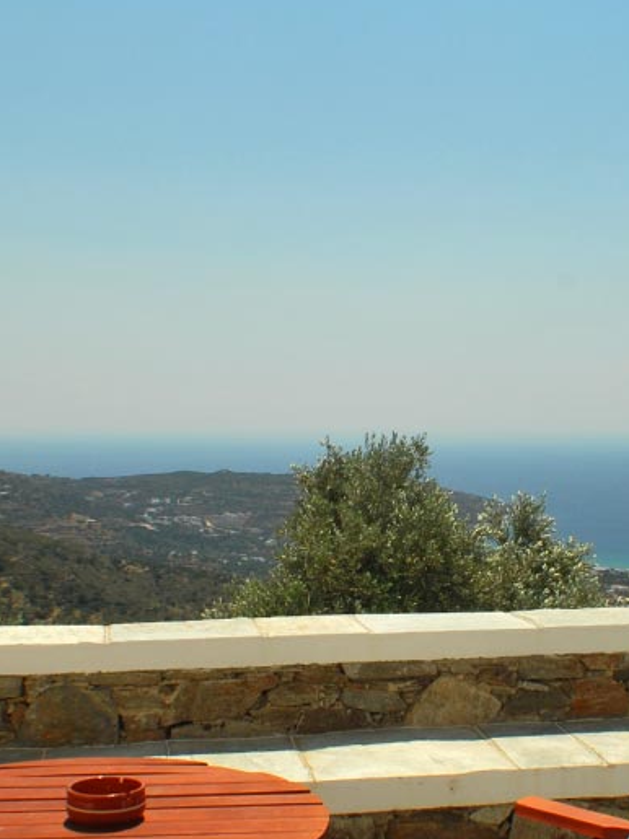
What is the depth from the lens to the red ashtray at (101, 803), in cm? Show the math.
Edge pixels: (65, 803), (145, 803)
Actual span across the view ≈ 14.9 cm
Span in the image = 145 - 65 = 80 px
Focal length ≈ 1030 px
Depth = focal length × actual span / span in the image = 1030 × 14.9 / 80 = 191.8 cm
